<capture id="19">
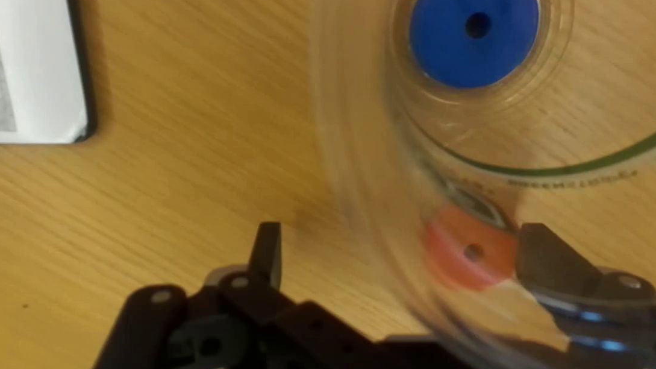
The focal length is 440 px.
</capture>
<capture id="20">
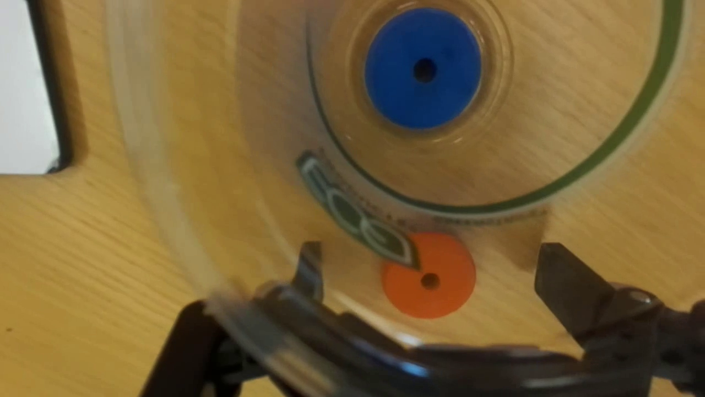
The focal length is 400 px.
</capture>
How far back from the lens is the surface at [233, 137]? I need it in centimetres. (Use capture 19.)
15.9 centimeters

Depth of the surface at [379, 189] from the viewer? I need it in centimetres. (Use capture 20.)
15.9 centimeters

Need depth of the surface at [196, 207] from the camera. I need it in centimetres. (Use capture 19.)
17.0 centimeters

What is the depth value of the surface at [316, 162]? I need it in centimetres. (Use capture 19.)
16.3 centimeters

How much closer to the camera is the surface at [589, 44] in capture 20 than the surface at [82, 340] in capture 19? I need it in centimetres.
5.3 centimeters

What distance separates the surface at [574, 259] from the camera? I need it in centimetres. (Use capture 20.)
14.3 centimeters

